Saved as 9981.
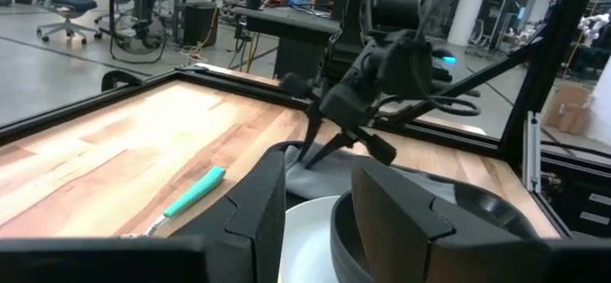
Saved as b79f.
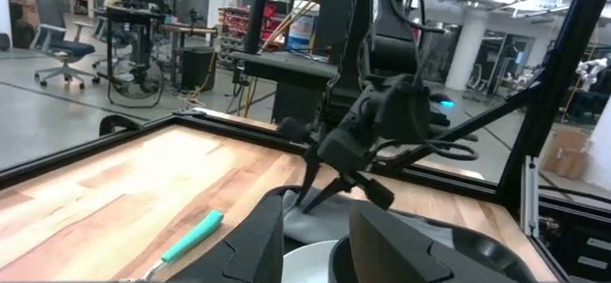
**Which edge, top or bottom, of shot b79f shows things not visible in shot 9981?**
top

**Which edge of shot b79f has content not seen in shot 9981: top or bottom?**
top

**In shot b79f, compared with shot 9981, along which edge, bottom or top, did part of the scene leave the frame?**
bottom

